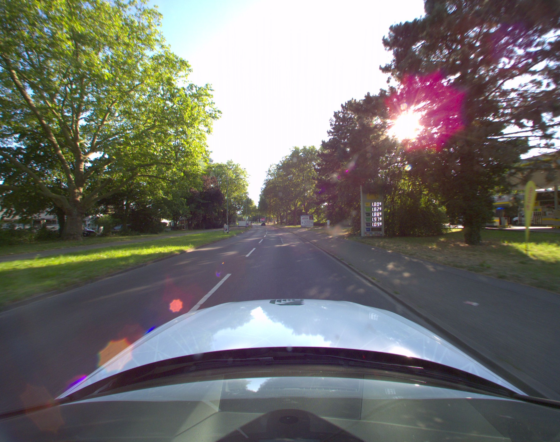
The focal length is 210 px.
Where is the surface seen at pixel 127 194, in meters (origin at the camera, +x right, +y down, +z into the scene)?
(-18.76, -2.98, 25.14)

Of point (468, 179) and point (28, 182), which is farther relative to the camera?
point (28, 182)

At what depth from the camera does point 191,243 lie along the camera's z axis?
48.6ft

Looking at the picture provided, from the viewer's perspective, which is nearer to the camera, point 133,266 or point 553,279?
point 553,279

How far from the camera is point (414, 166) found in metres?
15.8

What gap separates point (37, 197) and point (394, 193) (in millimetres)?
28322

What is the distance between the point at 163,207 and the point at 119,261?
24.2 metres

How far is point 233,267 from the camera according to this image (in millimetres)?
7048

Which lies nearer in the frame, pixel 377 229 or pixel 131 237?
pixel 377 229

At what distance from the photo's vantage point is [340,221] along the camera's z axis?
42.9 metres

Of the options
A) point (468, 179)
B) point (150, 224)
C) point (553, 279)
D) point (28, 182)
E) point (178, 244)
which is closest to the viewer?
point (553, 279)

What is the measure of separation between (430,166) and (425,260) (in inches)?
372

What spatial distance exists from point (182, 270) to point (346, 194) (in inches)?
656

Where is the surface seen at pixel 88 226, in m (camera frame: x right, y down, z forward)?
(-18.47, 0.62, 19.82)

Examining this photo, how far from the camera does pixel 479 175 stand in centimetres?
985

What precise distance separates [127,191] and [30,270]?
2292cm

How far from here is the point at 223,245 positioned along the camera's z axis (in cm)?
1461

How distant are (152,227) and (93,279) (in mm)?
26838

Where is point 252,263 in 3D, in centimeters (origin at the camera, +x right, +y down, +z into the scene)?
(-112, 157, 758)

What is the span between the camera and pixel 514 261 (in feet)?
20.3

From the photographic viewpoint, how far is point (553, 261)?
19.6ft

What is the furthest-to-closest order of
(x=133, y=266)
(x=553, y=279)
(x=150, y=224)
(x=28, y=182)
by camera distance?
(x=150, y=224) > (x=28, y=182) > (x=133, y=266) > (x=553, y=279)

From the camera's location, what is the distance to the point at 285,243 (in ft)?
47.9
